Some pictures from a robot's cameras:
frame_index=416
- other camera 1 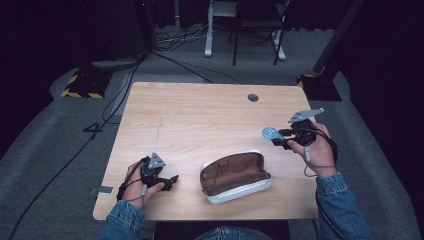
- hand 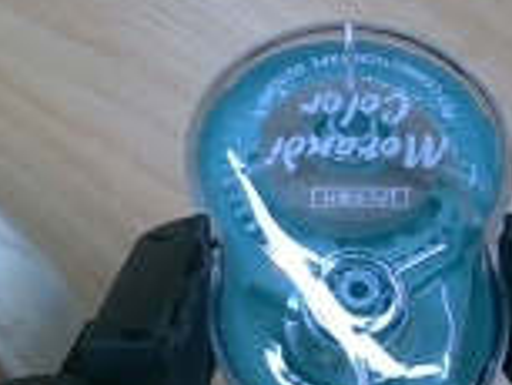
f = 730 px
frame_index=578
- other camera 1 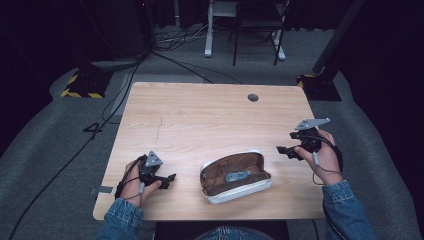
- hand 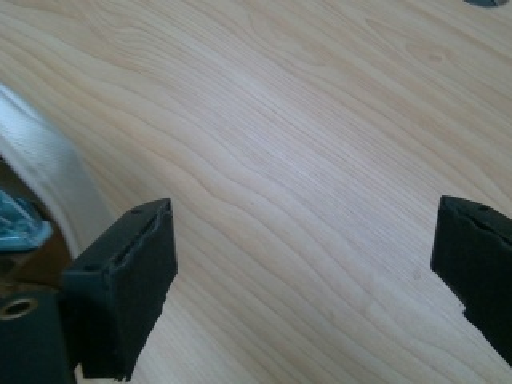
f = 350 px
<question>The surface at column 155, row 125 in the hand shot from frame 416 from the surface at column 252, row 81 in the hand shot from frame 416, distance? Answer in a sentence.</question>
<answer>It comes to 0.163 meters.</answer>
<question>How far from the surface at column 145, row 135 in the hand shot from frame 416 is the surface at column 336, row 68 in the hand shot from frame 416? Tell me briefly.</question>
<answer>Somewhere around 0.168 meters.</answer>
